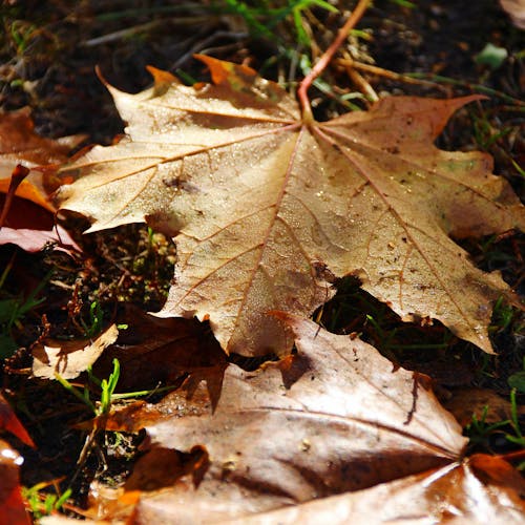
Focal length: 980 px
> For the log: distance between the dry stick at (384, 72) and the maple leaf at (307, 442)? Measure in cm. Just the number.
18.3
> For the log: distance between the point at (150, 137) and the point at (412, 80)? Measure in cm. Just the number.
12.4
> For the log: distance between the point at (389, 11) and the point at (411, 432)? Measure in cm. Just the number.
21.5
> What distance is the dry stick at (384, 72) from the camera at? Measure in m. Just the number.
0.403
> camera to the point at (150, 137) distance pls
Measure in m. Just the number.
0.336
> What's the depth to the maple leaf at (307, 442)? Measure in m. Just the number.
0.280
